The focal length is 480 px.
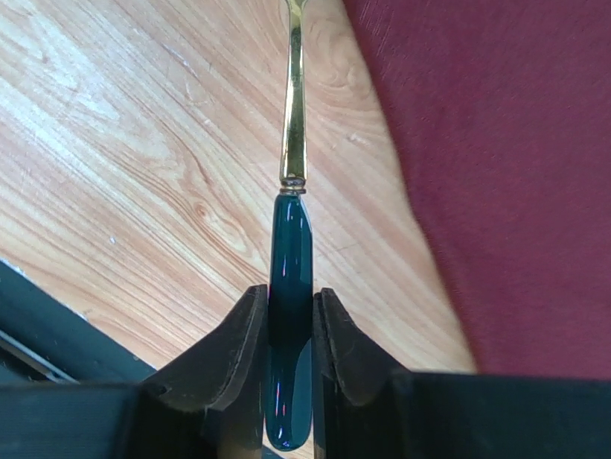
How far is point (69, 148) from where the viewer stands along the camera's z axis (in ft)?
0.660

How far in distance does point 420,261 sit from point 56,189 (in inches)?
6.83

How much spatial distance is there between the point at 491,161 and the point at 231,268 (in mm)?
135

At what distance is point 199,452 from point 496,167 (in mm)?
221

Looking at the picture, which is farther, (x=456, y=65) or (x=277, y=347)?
(x=456, y=65)

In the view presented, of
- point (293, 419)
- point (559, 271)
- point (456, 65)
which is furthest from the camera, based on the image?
point (559, 271)

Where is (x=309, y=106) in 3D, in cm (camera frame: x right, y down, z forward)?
(0.2, -5.5, 21.6)

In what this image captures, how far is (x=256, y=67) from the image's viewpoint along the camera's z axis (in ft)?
0.683

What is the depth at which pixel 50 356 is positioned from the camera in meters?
0.225

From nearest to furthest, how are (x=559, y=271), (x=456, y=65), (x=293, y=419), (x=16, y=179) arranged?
(x=293, y=419) → (x=16, y=179) → (x=456, y=65) → (x=559, y=271)

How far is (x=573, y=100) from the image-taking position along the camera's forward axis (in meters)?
0.237

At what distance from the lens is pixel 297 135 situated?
13.4 cm

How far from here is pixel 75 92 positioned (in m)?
0.197

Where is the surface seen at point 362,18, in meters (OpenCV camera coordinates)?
(0.024, -0.091, 0.209)

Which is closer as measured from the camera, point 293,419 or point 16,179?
point 293,419

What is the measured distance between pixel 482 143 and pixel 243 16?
0.124 m

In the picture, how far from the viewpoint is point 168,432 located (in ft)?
0.141

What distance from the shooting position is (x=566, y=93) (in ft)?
0.773

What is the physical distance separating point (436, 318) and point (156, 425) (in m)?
0.229

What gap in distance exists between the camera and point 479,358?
10.24 inches

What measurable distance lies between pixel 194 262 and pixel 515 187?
16.1 centimetres

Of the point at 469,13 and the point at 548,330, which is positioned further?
the point at 548,330

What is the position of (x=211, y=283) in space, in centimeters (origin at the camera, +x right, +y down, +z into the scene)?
(-4.5, 2.6, 22.6)
